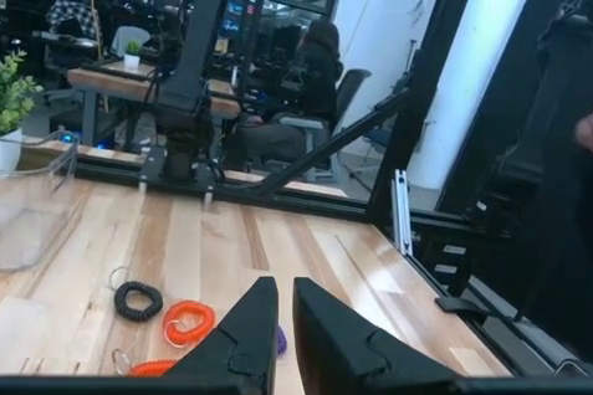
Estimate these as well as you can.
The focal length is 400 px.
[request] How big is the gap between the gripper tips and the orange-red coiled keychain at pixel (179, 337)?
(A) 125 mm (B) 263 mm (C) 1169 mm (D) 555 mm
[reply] B
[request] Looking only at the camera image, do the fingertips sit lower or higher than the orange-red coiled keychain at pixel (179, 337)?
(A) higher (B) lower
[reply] A
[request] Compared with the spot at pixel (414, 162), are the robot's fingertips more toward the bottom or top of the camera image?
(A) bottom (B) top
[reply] A
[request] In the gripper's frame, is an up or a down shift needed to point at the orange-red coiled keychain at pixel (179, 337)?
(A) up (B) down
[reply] B
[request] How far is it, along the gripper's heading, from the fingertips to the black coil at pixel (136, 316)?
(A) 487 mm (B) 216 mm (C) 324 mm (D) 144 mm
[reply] B
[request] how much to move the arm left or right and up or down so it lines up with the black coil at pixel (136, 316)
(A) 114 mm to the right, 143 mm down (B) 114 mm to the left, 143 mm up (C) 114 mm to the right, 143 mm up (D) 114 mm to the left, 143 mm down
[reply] D
